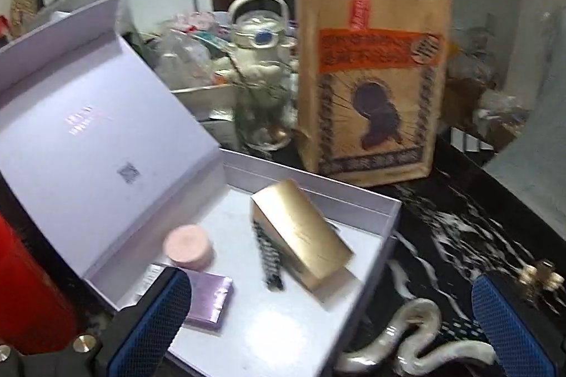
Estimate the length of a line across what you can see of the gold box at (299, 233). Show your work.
Real size ≈ 10.1 cm
Opposite edges: (263, 189), (332, 274)
Size in the image = √((332 − 263)² + (274 − 189)²) = 109 px
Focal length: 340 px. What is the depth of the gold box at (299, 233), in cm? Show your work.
Depth = focal length × real size / size in the image = 340 × 10.1 / 109 = 31.5 cm
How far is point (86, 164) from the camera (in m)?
0.280
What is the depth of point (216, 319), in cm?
26.6
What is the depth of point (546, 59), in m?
1.330
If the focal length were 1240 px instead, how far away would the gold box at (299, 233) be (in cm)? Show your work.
Depth = focal length × real size / size in the image = 1240 × 10.1 / 109 = 114.9 cm
